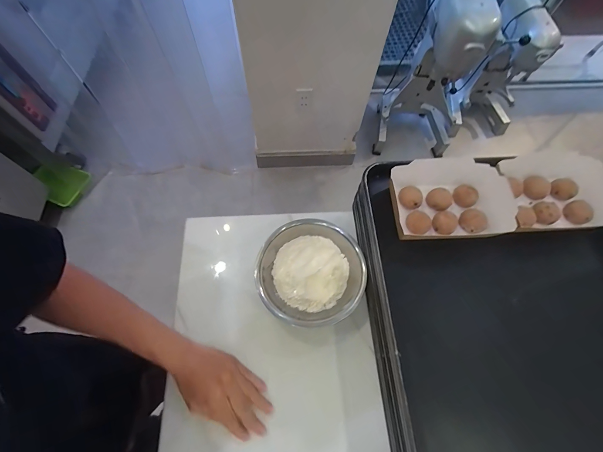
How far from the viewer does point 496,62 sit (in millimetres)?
1591

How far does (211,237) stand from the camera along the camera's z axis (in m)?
0.560

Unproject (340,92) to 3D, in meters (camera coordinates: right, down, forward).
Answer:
(0.169, -0.589, 1.261)

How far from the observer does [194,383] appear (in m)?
0.420

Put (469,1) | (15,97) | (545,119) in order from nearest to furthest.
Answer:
(469,1) < (15,97) < (545,119)

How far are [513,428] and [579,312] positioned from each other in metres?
0.205

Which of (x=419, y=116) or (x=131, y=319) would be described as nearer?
(x=131, y=319)

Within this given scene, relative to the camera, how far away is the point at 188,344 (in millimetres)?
430

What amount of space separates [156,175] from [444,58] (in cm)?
159.0

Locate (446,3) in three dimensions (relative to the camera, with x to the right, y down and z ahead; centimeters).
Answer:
(61.2, -93.7, 120.9)

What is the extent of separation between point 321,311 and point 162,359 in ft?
0.845

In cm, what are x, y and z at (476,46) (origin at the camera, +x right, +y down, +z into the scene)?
(66.2, -68.0, 108.6)

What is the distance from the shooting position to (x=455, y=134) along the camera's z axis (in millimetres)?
1850

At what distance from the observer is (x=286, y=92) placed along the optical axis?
4.272ft

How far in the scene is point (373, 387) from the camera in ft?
1.491

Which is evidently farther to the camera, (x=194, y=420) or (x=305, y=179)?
(x=305, y=179)

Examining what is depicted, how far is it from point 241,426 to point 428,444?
29.7 centimetres

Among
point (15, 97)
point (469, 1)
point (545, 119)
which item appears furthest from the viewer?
point (545, 119)

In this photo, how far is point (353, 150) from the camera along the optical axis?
1.567 metres

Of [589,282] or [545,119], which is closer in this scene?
[589,282]

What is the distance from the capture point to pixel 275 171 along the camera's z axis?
1.703m

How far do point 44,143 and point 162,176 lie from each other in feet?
2.020

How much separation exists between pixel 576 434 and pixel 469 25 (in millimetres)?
1271
